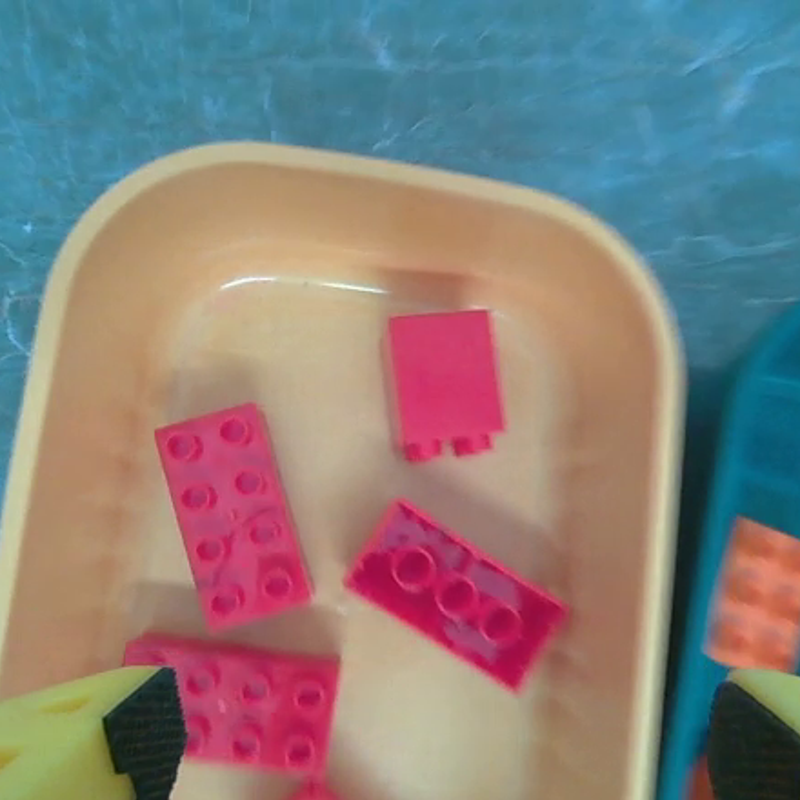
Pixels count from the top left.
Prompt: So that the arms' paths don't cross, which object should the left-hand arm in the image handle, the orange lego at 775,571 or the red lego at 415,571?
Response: the red lego

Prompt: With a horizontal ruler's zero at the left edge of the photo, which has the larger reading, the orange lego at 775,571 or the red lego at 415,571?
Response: the orange lego

